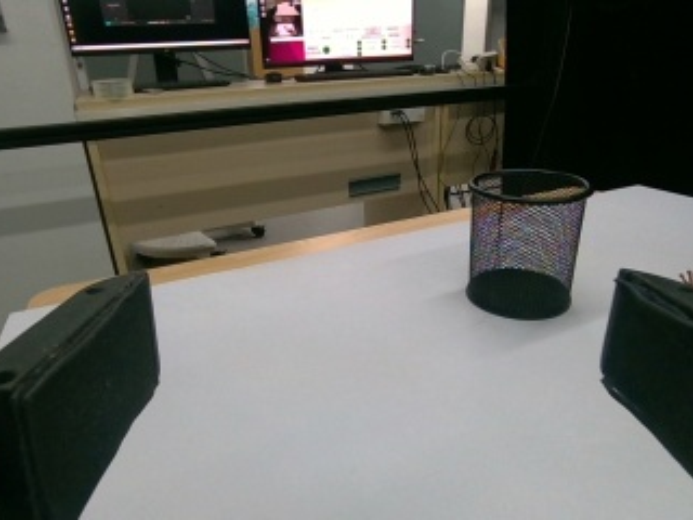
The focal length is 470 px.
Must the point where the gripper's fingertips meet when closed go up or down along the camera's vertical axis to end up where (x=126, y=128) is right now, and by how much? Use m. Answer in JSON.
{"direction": "up", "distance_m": 0.300}

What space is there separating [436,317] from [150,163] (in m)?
1.217

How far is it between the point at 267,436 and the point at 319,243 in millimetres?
338

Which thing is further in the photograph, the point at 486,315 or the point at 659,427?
the point at 486,315

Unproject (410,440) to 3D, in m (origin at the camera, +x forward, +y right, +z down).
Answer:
(0.252, 0.034, 0.097)

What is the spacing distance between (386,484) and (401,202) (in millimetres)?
1719

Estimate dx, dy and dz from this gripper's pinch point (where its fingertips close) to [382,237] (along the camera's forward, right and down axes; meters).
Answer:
(0.472, 0.038, -0.035)

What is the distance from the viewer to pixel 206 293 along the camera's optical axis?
421 millimetres

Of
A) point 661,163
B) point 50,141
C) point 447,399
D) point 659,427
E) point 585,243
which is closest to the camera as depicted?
point 659,427

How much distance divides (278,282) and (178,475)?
8.94 inches

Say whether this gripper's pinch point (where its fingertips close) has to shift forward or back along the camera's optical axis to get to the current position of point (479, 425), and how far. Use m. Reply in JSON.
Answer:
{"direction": "forward", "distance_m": 0.149}

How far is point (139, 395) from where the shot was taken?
0.081 meters

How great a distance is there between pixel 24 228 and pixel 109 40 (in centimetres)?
71.7

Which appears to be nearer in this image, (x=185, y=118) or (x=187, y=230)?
(x=185, y=118)

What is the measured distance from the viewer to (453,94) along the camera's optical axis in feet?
4.416

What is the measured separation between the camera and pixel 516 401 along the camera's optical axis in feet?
0.921

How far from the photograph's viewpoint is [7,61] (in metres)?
1.109

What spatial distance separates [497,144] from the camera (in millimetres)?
1826

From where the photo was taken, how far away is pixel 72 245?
130.3 cm

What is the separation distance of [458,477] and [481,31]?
5.326 meters

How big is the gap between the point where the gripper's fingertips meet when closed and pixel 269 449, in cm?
17.1

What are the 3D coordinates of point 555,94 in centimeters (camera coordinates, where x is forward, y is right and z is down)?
(143.2, 62.9, -49.9)

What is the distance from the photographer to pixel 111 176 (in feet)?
4.324

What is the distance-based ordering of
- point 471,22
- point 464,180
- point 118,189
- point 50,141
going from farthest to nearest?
point 471,22, point 464,180, point 118,189, point 50,141

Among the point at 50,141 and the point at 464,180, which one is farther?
the point at 464,180

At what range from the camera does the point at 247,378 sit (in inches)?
12.01

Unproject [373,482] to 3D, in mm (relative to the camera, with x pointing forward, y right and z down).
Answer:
(228, 13, 108)
